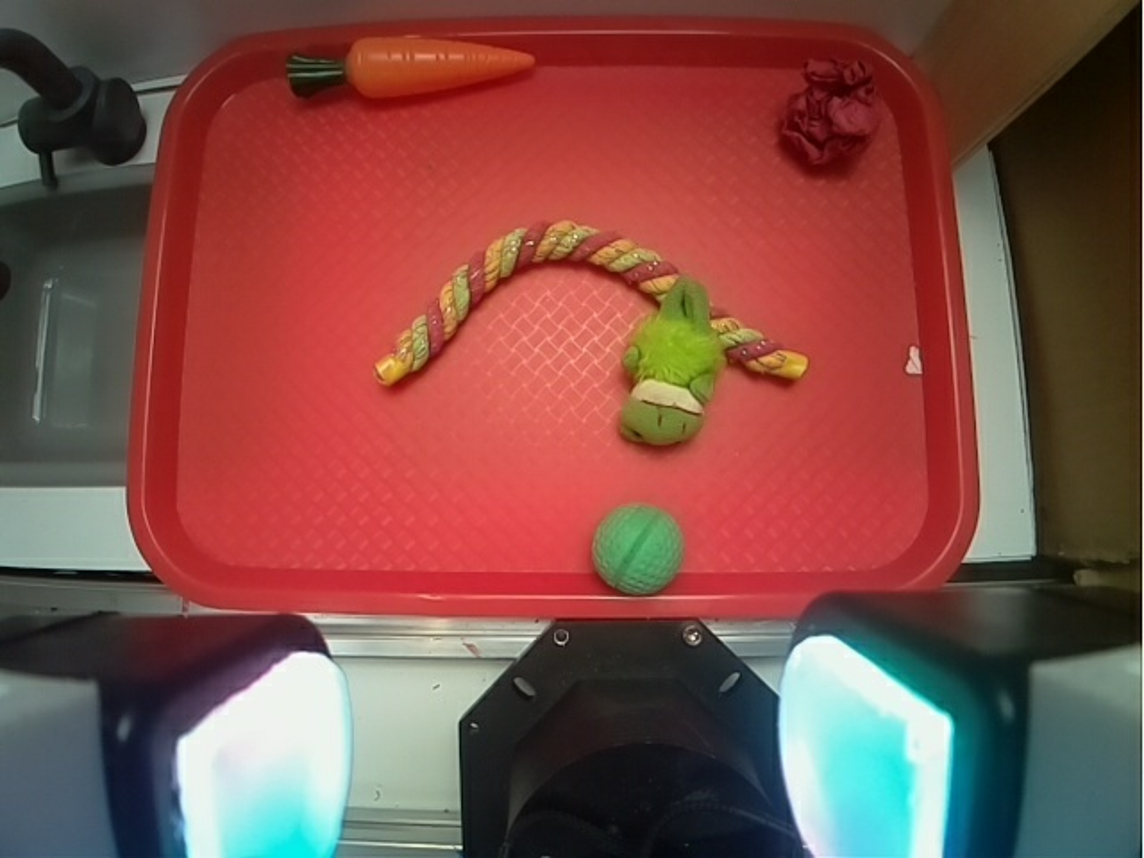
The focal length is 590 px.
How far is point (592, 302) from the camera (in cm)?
29.3
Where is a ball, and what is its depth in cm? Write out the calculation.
Location: (639, 549)
Edges: (592, 550), (683, 550)
Span in the image = 683 - 592 = 91 px
Actual span ≈ 3.9 cm
Depth = focal length · actual span / span in the image = 590 · 3.9 / 91 = 25.3 cm
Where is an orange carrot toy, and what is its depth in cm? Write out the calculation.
Location: (422, 68)
Edges: (286, 67), (528, 67)
Span in the image = 528 - 286 = 242 px
Actual span ≈ 12.6 cm
Depth = focal length · actual span / span in the image = 590 · 12.6 / 242 = 30.7 cm
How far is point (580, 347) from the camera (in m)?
0.292
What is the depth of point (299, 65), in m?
0.294
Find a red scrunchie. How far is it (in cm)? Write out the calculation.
Location: (830, 113)
Edges: (808, 166), (858, 61)
Span in the image = √((858 - 808)² + (166 - 61)²) = 116 px
Actual span ≈ 5.8 cm
Depth = focal length · actual span / span in the image = 590 · 5.8 / 116 = 29.5 cm
